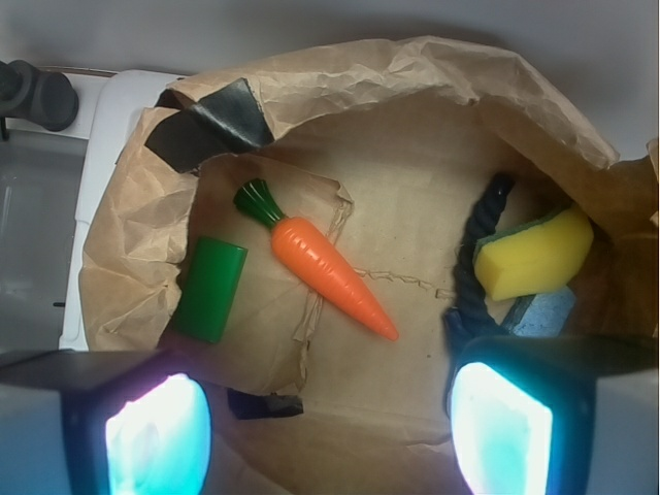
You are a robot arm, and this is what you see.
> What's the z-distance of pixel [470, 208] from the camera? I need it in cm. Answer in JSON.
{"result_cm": 22.1}
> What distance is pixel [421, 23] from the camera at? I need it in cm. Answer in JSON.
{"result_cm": 13.6}
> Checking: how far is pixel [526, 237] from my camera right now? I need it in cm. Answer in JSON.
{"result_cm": 18.3}
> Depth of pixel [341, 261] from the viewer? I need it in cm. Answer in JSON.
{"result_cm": 20.2}
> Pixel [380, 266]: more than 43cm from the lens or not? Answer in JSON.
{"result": false}
